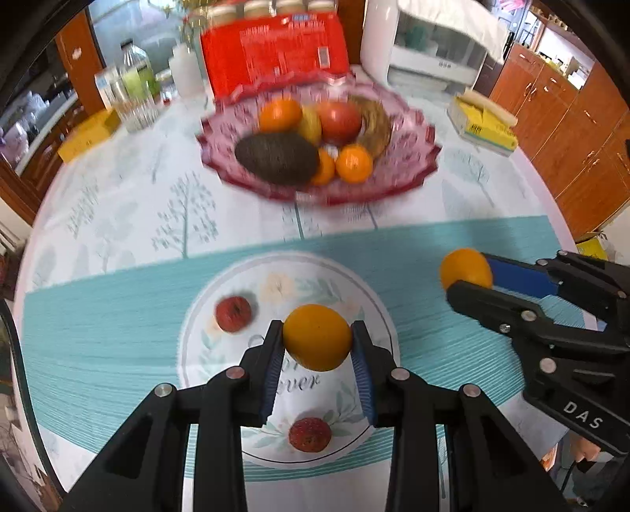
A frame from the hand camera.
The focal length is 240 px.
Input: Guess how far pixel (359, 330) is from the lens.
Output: 108 mm
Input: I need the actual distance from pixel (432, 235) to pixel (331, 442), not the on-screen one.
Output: 237 mm
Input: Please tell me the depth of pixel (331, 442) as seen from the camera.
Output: 168 mm
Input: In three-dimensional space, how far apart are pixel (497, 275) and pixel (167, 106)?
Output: 603 mm
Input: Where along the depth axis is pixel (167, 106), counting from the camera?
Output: 364 mm
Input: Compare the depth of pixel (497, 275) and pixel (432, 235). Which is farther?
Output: Pixel (432, 235)
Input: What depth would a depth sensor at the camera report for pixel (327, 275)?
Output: 228 mm
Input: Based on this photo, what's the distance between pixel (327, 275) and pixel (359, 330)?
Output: 122 mm
